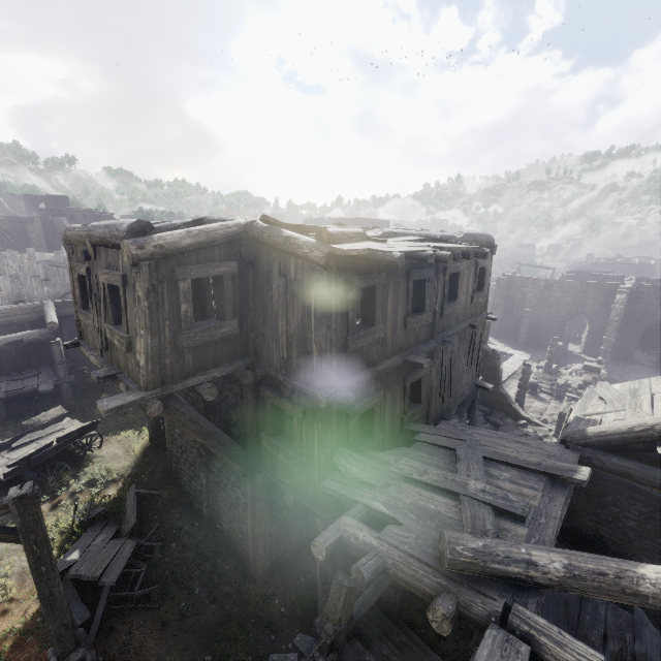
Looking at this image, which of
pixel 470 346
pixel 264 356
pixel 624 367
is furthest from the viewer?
pixel 624 367

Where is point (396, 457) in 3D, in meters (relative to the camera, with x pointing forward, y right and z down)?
(6.91, 1.37, 2.64)

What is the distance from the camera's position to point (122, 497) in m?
11.1

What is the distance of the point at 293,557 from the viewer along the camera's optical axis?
31.9ft

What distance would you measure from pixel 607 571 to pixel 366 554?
114 inches

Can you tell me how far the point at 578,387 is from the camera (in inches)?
693

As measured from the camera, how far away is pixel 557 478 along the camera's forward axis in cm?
588

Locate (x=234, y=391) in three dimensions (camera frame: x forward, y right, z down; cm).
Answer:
(820, -237, 153)

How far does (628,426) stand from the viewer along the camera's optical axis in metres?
6.46

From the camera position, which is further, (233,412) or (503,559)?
(233,412)

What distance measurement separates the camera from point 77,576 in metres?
7.70

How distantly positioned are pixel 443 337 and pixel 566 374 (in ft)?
73.6

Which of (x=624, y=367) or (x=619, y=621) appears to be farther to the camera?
(x=624, y=367)

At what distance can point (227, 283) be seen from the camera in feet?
22.6

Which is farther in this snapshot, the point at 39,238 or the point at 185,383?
the point at 39,238

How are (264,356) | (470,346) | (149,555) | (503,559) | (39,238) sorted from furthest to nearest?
(39,238), (470,346), (149,555), (264,356), (503,559)

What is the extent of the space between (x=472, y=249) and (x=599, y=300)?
31.4 m

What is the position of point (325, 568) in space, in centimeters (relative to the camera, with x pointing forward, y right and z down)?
(723, -10, 521)

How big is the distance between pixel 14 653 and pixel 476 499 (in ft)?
32.9

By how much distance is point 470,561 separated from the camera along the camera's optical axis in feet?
12.9

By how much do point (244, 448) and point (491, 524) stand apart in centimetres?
550

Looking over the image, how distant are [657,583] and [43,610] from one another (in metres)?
8.99

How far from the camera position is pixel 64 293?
17.2m
